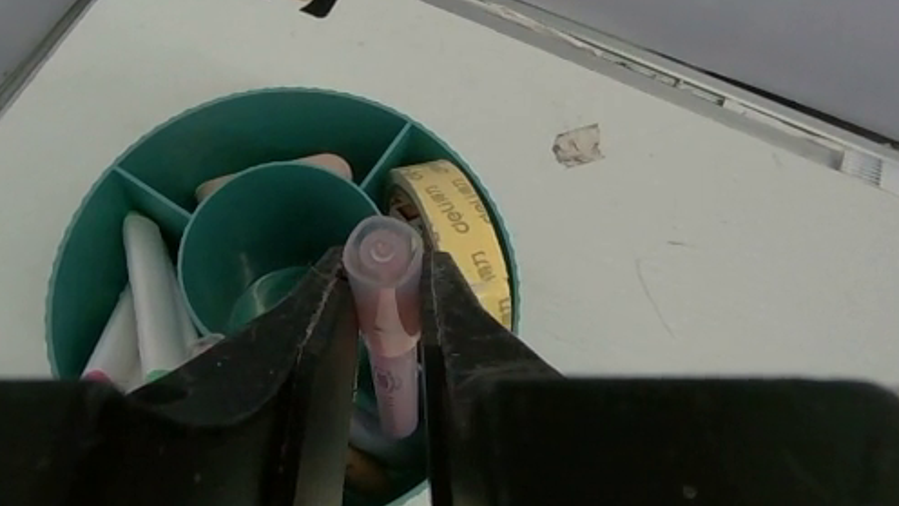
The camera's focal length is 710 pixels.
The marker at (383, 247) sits 1.9 centimetres from the gripper's fingertips.
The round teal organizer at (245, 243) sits 11.4 centimetres from the gripper's fingertips.
